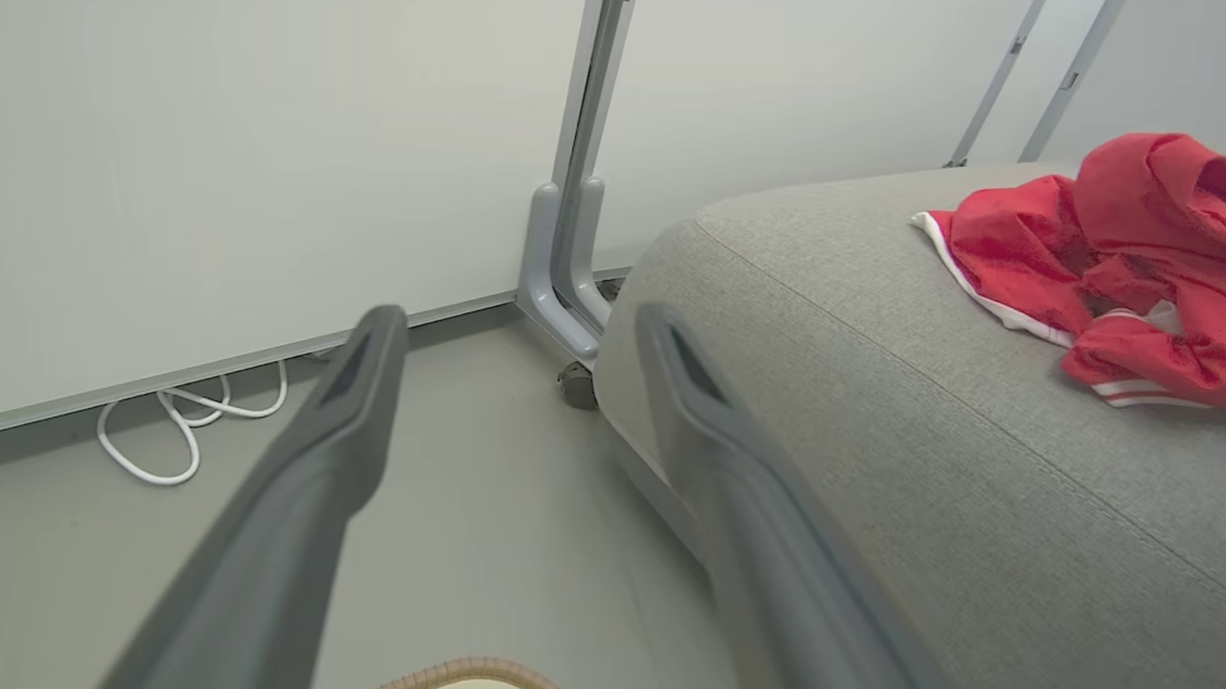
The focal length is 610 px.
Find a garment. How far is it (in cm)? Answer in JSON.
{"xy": [1162, 262], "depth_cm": 35.8}
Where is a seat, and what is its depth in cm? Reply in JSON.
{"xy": [1101, 542], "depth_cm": 30.6}
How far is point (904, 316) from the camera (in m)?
0.420
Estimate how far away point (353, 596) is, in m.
0.549
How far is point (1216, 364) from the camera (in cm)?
31.6
